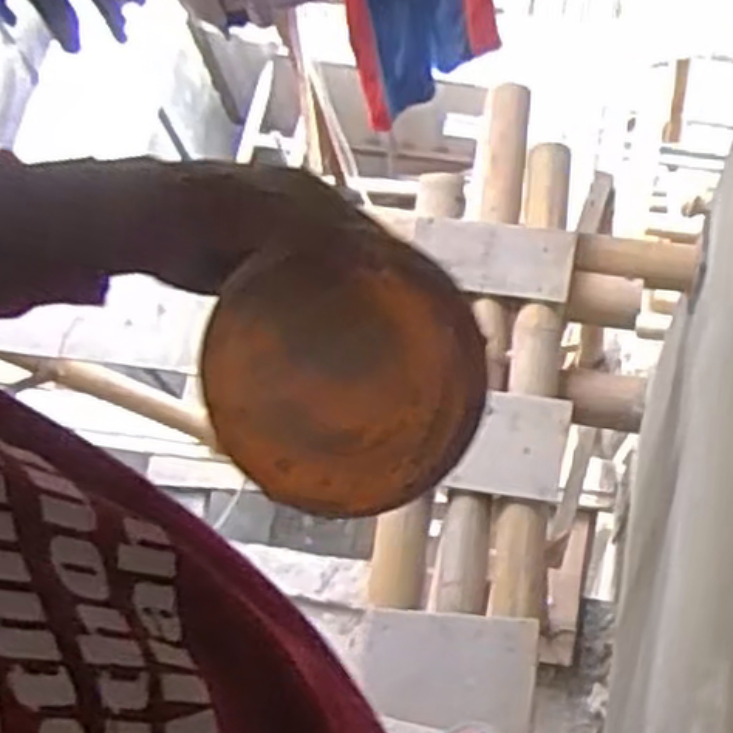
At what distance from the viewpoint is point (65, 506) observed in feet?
1.287

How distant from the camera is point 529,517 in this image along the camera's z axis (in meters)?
1.576

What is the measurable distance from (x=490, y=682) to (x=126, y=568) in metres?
1.221

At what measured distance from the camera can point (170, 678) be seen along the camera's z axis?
41.1 cm

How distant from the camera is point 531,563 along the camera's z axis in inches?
60.85

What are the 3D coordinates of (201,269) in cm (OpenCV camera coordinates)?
(-8.2, -4.8, 55.3)

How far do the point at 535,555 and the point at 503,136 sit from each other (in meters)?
0.696

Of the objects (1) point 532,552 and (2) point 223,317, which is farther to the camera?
(1) point 532,552

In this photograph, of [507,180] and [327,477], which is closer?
[327,477]

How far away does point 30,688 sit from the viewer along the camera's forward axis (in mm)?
313

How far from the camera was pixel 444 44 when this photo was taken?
2.451 m

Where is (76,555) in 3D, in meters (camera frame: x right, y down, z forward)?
(-0.102, 0.068, 0.386)

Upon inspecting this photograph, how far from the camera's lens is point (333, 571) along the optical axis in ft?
5.173

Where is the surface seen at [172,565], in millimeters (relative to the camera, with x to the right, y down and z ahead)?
(-81, 85, 455)

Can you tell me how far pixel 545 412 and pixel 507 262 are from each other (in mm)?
252

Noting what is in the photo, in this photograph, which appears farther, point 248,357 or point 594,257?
point 594,257

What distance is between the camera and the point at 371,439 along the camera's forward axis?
0.573m

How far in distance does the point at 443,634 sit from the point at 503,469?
0.265 m

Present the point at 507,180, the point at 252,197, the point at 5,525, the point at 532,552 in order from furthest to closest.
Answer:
1. the point at 507,180
2. the point at 532,552
3. the point at 252,197
4. the point at 5,525

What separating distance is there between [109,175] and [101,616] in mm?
242

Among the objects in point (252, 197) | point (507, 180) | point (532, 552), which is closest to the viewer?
point (252, 197)

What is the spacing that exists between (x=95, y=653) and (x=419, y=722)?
1256 millimetres

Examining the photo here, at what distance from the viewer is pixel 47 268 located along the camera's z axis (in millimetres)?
553
